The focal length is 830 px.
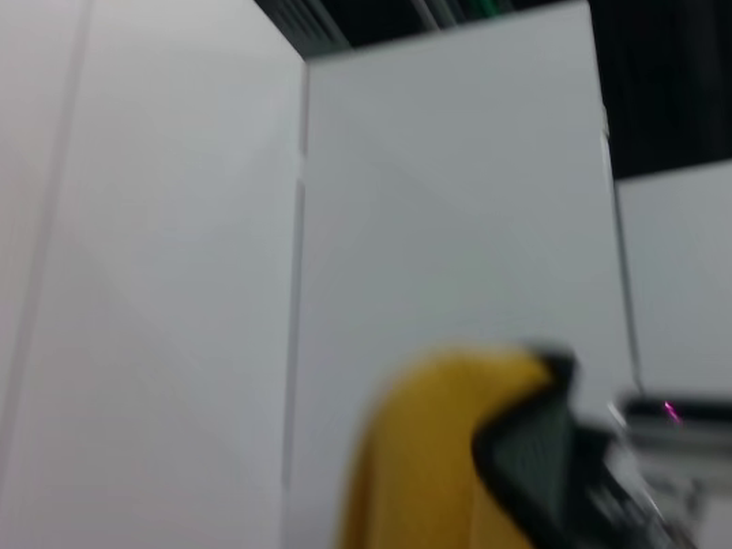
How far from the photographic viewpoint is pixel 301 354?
1.078 meters

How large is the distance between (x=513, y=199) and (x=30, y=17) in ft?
1.952

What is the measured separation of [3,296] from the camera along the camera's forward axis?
665mm

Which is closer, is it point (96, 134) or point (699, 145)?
point (96, 134)

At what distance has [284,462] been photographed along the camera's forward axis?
101.4 centimetres

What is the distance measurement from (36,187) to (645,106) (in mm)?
3968

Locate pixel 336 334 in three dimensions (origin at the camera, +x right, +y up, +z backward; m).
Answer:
(-0.039, -0.078, -1.076)

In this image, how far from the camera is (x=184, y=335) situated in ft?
2.874

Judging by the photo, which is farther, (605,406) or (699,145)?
(699,145)

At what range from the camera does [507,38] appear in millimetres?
1180

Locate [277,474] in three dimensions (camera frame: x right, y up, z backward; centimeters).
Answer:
(-10.6, -24.0, -99.4)

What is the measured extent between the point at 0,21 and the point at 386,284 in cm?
54.7

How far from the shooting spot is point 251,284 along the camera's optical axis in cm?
102.4

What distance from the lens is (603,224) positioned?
1004 mm

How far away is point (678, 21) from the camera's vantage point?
3.737 metres

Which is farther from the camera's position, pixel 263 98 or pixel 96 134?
pixel 263 98

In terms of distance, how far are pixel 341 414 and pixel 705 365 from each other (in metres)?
0.691
